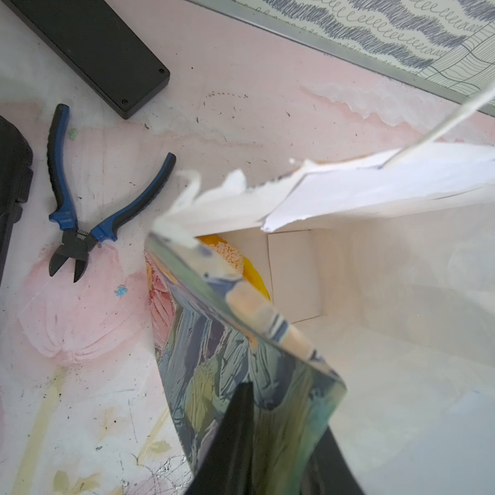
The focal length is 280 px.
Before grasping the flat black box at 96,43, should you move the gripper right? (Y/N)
N
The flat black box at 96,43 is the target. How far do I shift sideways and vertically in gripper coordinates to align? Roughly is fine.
Left: 17 cm and up: 13 cm.
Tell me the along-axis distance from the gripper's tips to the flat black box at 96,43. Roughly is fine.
About 26 cm.
